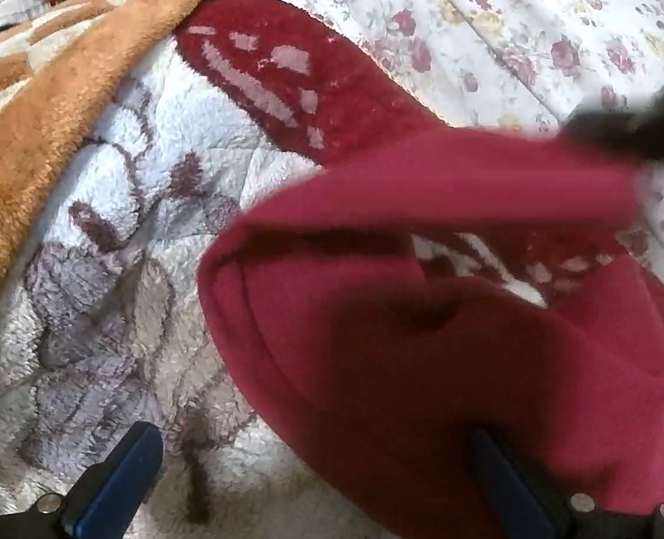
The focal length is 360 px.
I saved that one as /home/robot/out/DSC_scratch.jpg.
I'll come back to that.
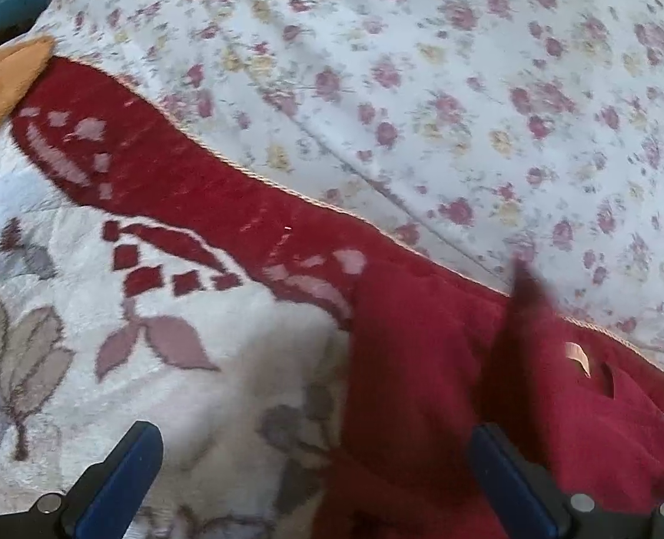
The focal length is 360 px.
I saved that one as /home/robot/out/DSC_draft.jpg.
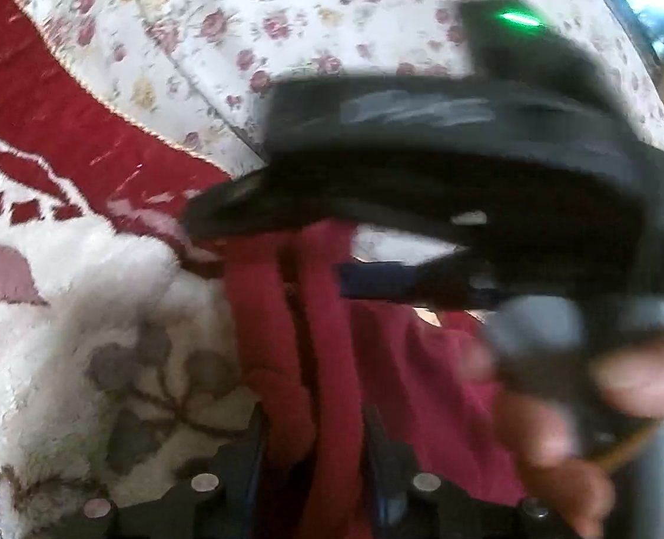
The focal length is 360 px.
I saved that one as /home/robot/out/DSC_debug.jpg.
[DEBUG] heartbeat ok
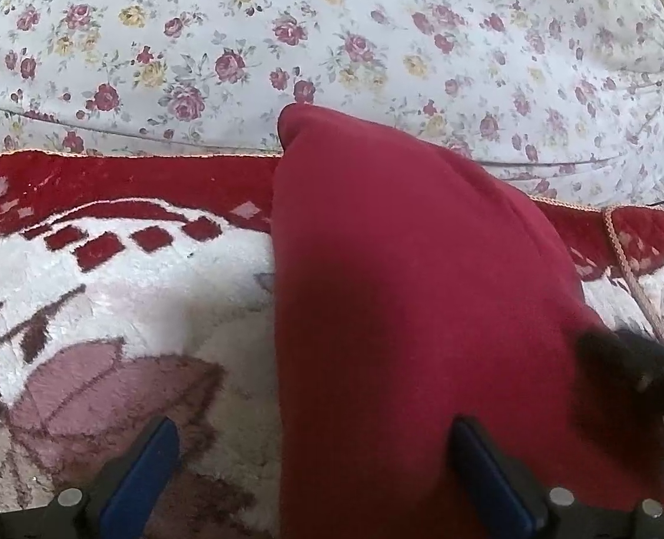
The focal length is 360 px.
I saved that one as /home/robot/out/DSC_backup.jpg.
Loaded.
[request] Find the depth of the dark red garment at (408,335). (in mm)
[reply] Somewhere near 115 millimeters.
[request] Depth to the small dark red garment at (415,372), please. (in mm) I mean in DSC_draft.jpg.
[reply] Around 168 millimeters.
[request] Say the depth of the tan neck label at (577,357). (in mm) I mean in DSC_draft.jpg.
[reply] 261 millimeters from the camera.
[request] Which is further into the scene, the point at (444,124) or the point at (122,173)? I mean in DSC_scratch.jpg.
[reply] The point at (444,124) is deeper.
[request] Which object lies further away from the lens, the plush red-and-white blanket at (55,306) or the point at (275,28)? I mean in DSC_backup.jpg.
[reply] Farther: the point at (275,28)
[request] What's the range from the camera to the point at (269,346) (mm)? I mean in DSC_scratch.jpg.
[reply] Around 142 millimeters.
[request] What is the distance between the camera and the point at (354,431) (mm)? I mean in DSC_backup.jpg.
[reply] That's 95 millimeters.
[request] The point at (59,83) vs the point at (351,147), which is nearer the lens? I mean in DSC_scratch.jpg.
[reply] The point at (59,83) is closer to the camera.
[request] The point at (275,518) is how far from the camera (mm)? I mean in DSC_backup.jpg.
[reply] 101 millimeters from the camera.
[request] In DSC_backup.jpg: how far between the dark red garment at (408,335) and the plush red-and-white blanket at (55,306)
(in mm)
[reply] approx 160 millimeters
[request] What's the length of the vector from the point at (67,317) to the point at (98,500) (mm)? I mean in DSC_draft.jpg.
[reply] About 178 millimeters, straight-line.
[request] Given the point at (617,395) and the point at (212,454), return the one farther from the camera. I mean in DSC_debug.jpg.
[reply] I think the point at (212,454).
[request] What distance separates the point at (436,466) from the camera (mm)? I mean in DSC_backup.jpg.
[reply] 92 millimeters.
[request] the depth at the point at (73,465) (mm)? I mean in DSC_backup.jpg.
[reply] Depth: 91 millimeters.
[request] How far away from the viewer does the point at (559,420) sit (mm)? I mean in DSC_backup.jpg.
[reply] Estimated at 110 millimeters.
